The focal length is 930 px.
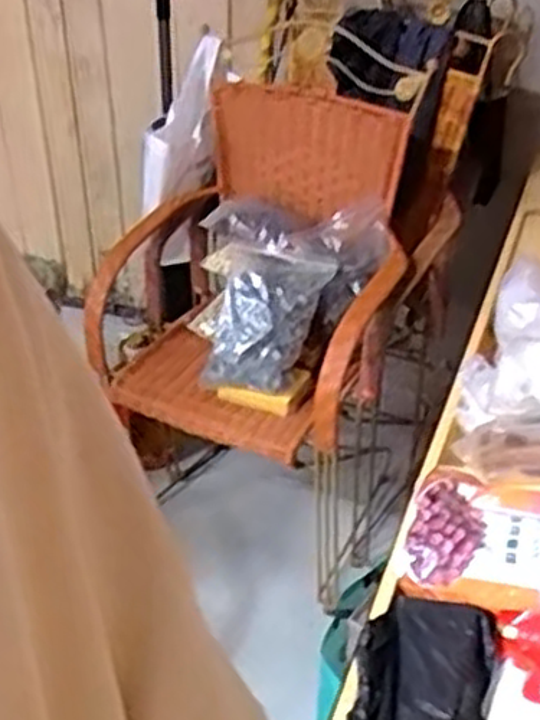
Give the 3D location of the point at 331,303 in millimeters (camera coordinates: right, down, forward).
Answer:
(111, -100, 1693)

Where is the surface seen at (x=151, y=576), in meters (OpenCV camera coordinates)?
(-0.043, 0.080, 0.334)

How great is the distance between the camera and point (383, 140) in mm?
1663

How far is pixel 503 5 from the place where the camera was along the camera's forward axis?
1.995m

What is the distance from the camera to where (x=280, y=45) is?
201.9 centimetres

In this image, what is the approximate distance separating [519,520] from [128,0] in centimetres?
179.1

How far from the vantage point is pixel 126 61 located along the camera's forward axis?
2363 millimetres

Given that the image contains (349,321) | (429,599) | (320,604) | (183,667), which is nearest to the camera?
(183,667)

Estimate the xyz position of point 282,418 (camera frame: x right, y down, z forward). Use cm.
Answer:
(2.3, 10.5, 165.0)

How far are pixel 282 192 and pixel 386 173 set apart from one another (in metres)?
0.222

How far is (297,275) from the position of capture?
1.666 metres

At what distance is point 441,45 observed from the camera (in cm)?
190.0

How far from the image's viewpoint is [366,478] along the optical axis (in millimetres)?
1916

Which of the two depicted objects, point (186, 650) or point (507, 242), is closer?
point (186, 650)

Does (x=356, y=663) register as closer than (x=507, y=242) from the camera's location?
Yes

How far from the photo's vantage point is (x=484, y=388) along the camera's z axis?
1243mm

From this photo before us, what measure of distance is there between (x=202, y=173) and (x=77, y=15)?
0.757 m

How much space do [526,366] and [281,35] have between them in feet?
3.635

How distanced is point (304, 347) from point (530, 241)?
496 mm

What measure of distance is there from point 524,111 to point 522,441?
3.970 ft

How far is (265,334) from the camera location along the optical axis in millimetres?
1631

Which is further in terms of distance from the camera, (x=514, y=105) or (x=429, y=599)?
(x=514, y=105)

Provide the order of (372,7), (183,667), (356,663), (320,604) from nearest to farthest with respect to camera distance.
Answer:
(183,667) → (356,663) → (320,604) → (372,7)
